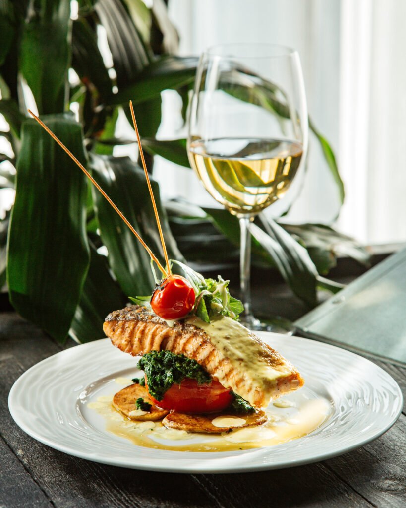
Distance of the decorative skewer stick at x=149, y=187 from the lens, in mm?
701 mm
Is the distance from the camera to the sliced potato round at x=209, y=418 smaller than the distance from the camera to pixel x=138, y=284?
Yes
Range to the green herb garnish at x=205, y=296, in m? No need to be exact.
0.71 m
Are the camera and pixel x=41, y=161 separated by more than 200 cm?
No
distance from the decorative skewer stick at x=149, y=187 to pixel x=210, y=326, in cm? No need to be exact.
11 cm
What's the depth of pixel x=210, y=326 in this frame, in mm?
698 mm
